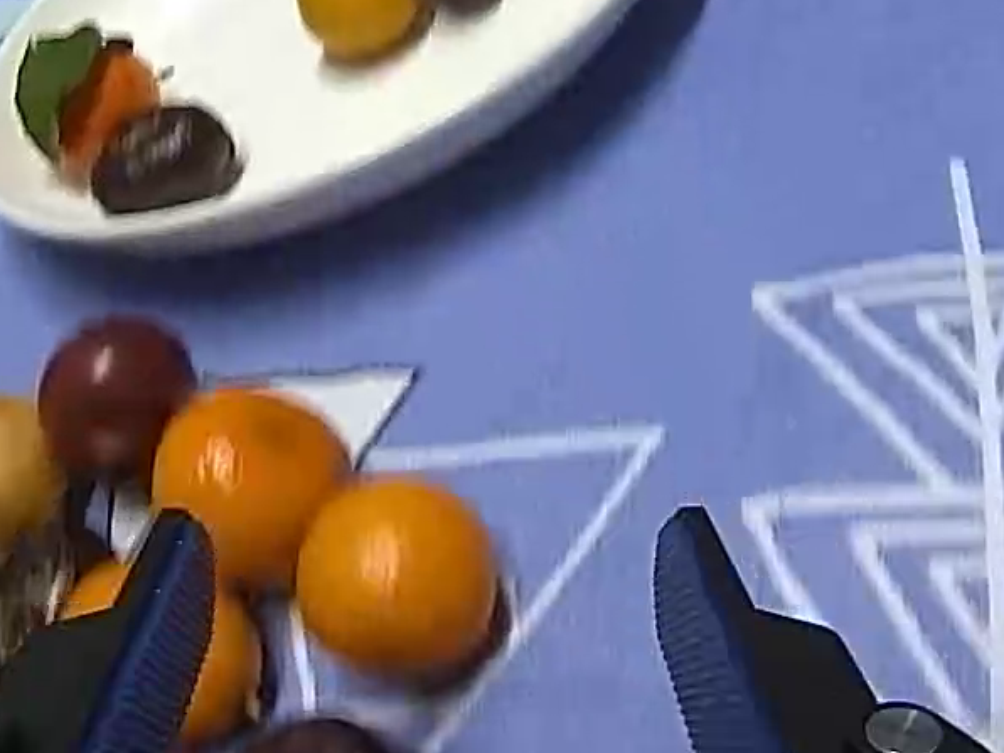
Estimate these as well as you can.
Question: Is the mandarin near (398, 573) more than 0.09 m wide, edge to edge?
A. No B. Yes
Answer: A

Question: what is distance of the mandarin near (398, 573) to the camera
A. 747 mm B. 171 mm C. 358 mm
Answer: B

